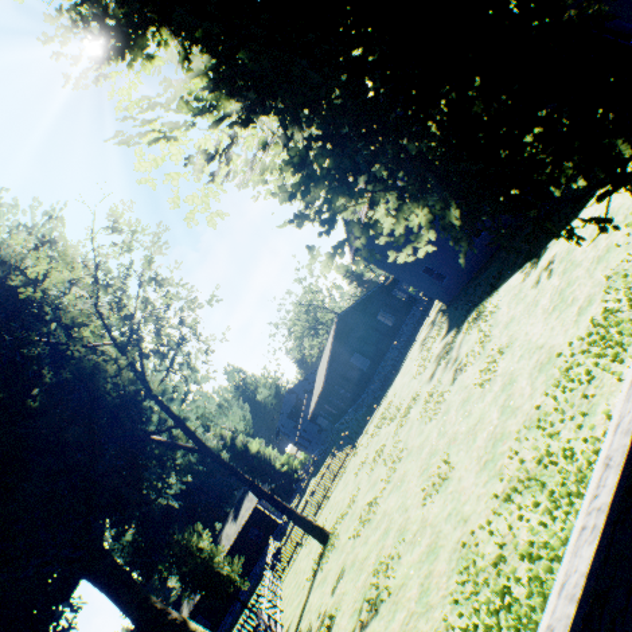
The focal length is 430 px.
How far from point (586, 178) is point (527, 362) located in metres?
6.95

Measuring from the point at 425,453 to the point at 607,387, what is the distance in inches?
301

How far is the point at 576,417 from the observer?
6.94 meters

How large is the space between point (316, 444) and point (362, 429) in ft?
107

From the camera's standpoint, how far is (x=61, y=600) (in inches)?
1237

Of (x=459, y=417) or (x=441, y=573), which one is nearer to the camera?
(x=441, y=573)

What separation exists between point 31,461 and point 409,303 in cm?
3307

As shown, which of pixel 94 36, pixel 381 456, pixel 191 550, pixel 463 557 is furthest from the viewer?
pixel 191 550

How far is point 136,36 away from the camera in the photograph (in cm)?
355

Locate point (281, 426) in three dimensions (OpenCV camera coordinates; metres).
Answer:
(-5.92, 17.86, 69.75)

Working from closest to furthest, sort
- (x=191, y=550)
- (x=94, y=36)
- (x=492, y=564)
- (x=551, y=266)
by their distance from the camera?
(x=94, y=36) → (x=492, y=564) → (x=551, y=266) → (x=191, y=550)

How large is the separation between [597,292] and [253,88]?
26.4 feet

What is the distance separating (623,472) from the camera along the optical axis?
410 cm

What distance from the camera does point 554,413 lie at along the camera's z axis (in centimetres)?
761

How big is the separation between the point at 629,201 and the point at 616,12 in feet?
22.4

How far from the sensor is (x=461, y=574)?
7.35 meters

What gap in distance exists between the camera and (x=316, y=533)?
20.7 m

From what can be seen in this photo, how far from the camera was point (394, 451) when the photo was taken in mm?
17875

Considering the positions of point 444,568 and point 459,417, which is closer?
point 444,568

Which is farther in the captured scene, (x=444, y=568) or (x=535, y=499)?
(x=444, y=568)

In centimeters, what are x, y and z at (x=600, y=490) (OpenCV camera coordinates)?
(246, 152, 411)

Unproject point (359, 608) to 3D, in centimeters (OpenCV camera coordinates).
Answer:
(101, 728, 1109)

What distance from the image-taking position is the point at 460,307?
23317 millimetres
